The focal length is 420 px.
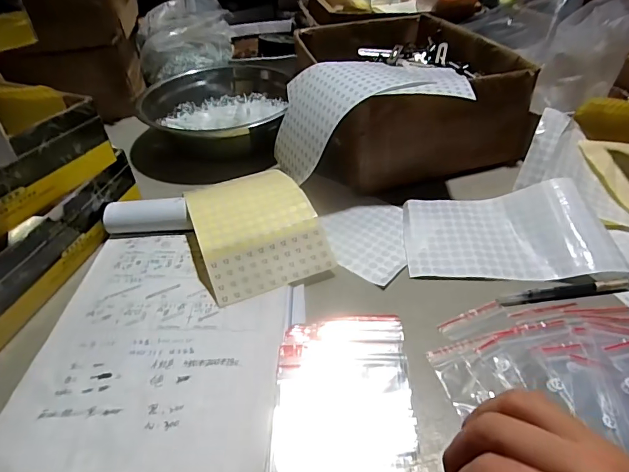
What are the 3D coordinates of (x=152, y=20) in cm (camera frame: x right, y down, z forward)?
(-29.6, -39.4, 78.0)

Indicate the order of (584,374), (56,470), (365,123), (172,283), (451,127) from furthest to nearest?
(451,127)
(365,123)
(172,283)
(584,374)
(56,470)

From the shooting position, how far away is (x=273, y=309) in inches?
15.47

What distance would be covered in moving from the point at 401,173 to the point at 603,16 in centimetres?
30.8

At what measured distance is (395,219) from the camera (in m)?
0.497

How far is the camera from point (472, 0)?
2.353 feet

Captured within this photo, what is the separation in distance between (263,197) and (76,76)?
0.467 meters

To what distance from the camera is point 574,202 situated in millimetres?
454

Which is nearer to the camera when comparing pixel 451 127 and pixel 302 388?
pixel 302 388

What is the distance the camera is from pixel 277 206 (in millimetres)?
457

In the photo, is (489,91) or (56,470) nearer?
(56,470)

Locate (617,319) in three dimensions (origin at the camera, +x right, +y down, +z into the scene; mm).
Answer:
(272, 75, 372)

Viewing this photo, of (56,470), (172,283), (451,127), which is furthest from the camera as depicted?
(451,127)

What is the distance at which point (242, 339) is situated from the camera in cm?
37.2

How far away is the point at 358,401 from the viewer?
12.89 inches

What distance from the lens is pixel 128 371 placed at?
0.354m

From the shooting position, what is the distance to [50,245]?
1.361 feet

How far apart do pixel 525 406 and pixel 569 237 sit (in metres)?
0.279

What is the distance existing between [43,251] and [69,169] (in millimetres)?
85

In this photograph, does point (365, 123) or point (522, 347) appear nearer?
point (522, 347)

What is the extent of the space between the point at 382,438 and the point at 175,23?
0.800 m

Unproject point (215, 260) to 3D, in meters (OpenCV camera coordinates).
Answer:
(-0.096, 0.024, 0.416)

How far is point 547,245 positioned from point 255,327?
1.013 ft
